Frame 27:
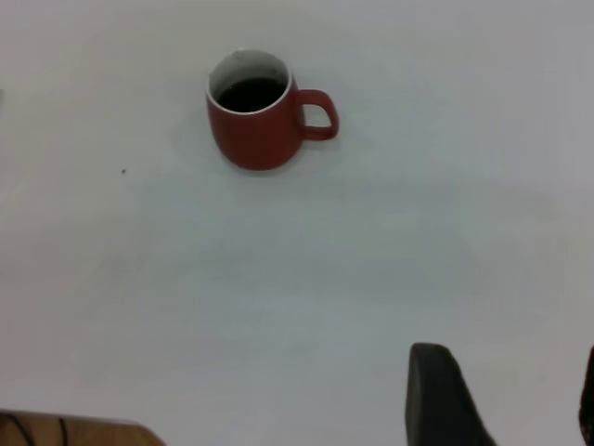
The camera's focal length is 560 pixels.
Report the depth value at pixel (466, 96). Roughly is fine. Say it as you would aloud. Six hundred one millimetres
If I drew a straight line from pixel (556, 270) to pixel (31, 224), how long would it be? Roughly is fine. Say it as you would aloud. Four hundred eighty-nine millimetres
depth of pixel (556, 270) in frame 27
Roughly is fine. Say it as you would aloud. Five hundred one millimetres
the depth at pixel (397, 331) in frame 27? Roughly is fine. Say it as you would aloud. Four hundred eighty-two millimetres
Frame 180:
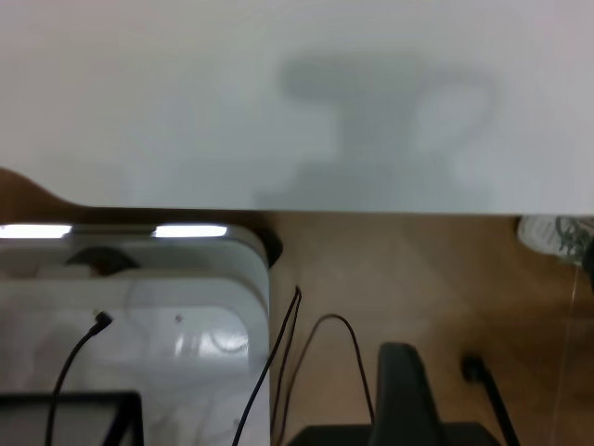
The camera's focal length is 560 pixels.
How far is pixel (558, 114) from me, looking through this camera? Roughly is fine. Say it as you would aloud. Three hundred eighty-two millimetres
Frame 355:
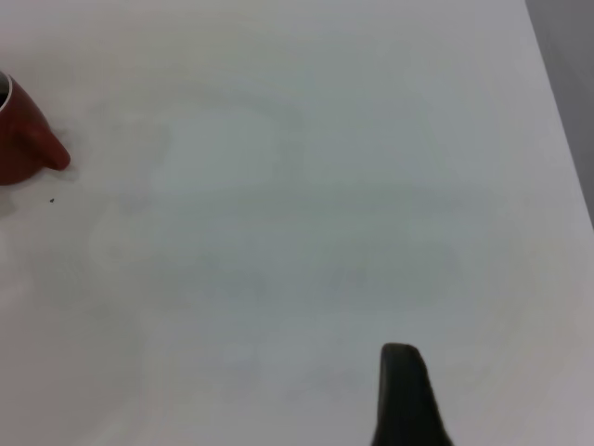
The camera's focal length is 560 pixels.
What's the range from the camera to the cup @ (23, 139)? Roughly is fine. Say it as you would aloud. Five hundred millimetres
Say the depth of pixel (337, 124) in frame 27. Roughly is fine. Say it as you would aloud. Five hundred sixty-one millimetres
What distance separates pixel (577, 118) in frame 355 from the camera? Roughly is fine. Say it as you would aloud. Seven hundred thirty-two millimetres
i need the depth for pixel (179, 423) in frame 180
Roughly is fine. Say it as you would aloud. Seven hundred sixty-six millimetres
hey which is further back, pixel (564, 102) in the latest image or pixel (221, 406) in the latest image Pixel (564, 102) in the latest image
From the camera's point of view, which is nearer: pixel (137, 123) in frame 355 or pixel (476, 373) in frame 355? Pixel (476, 373) in frame 355
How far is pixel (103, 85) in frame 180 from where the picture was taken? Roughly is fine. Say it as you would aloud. Three hundred sixty-two millimetres
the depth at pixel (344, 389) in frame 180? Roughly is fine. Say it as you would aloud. One thousand fifty-six millimetres
